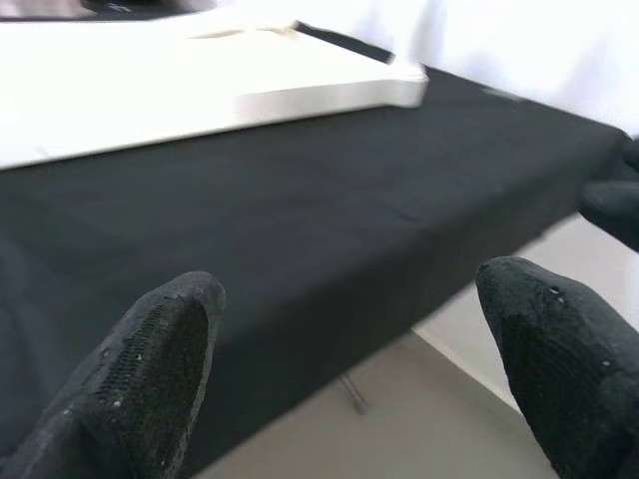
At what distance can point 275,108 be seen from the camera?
420mm

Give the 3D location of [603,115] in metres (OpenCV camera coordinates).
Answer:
(0.431, -0.192, 0.616)

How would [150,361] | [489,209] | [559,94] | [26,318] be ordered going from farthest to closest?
[559,94]
[489,209]
[26,318]
[150,361]

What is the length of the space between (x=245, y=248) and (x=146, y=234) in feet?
0.193

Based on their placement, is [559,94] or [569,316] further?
[559,94]

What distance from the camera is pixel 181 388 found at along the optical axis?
0.075 m

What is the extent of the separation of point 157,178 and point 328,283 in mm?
156

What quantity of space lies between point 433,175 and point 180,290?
0.313 m

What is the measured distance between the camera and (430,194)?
332mm

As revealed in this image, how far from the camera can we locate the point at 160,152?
0.333 meters

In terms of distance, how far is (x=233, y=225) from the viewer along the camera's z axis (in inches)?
10.33

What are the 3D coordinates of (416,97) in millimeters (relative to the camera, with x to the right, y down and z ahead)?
(122, -185, 522)

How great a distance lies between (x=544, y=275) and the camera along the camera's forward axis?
0.267ft

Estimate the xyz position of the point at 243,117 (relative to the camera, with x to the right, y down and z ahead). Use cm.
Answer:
(-7.7, -12.1, 39.8)

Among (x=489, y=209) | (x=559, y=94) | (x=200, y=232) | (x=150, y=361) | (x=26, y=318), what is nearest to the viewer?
(x=150, y=361)

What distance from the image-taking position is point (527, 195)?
389 millimetres

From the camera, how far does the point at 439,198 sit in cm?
32.8

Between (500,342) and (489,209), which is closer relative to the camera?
(500,342)

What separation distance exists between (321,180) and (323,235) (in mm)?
75

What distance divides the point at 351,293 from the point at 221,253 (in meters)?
0.082

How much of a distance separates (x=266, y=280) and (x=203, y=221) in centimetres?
6.7

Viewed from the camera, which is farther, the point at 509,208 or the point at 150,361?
the point at 509,208

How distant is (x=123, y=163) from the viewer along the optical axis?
31.0 cm
